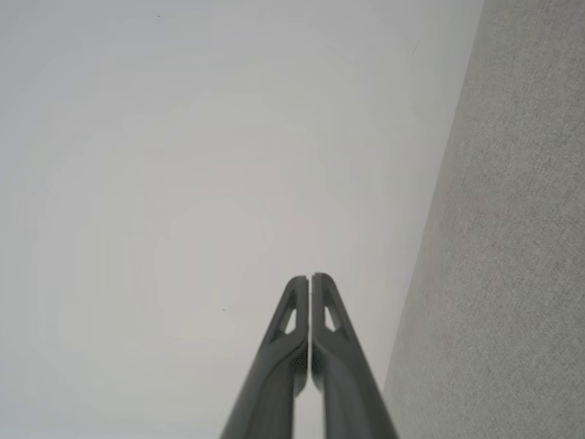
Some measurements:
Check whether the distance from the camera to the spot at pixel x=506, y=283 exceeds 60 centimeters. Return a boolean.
false
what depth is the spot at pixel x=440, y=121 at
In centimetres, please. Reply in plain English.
The distance between the lens and the spot at pixel x=440, y=121 is 54.1 centimeters.
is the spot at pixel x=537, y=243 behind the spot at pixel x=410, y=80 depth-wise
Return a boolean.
false
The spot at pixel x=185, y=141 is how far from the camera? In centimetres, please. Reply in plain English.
The distance between the camera and the spot at pixel x=185, y=141 comes out to 52.6 centimeters.
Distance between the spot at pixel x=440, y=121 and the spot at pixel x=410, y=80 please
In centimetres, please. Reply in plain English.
The real-world distance between the spot at pixel x=440, y=121 and the spot at pixel x=410, y=80 is approximately 8.1 centimeters.
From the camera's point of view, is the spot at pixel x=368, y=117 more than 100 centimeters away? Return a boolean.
false
